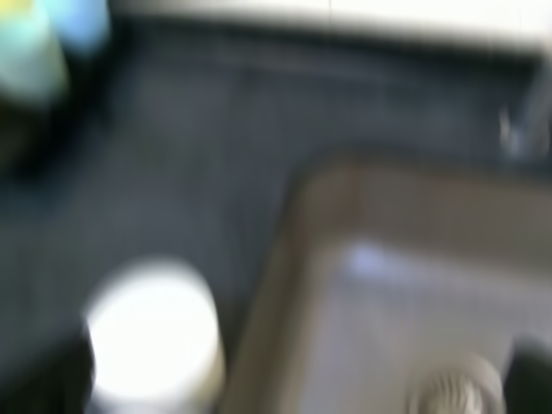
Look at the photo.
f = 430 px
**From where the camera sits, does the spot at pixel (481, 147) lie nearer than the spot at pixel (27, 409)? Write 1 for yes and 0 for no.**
0

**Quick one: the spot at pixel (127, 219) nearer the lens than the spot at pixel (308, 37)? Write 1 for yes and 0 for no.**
1

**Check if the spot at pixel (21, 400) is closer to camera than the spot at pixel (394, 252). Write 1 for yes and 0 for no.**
1

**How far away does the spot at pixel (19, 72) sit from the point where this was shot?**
42.0 cm.

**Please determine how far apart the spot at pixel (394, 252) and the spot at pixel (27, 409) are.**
40.1 cm.

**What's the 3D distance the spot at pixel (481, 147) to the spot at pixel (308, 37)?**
22.3 cm.

